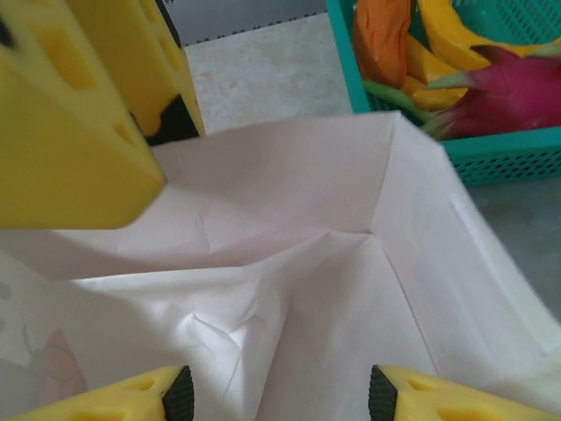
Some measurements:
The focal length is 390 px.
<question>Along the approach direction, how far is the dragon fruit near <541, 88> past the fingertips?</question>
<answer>0.264 metres ahead.</answer>
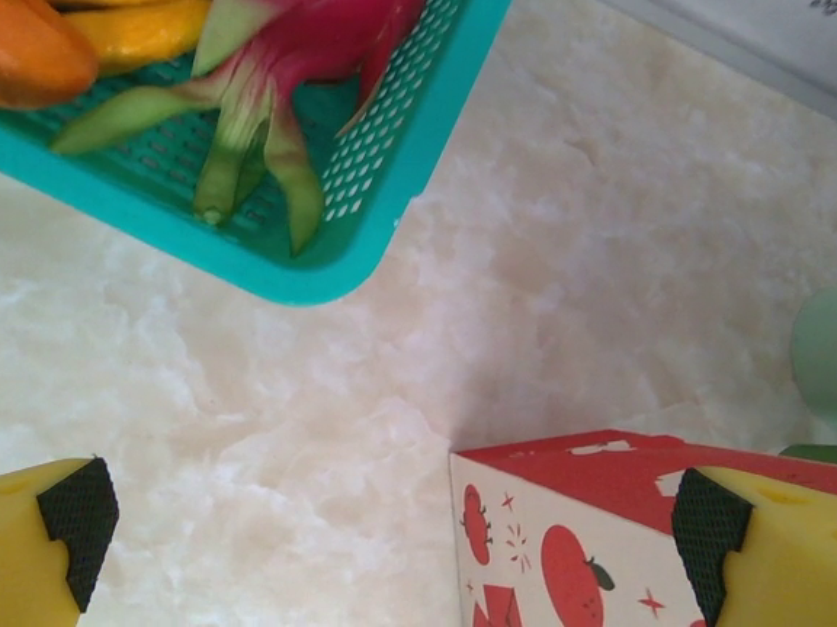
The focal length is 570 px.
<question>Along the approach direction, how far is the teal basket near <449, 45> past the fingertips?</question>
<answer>0.187 metres ahead.</answer>
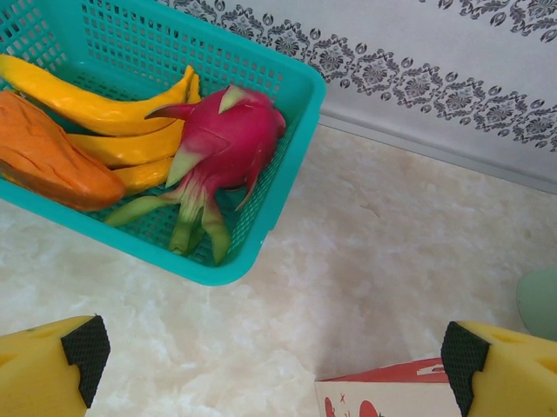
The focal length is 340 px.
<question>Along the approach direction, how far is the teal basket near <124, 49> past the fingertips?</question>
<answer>0.392 metres ahead.</answer>
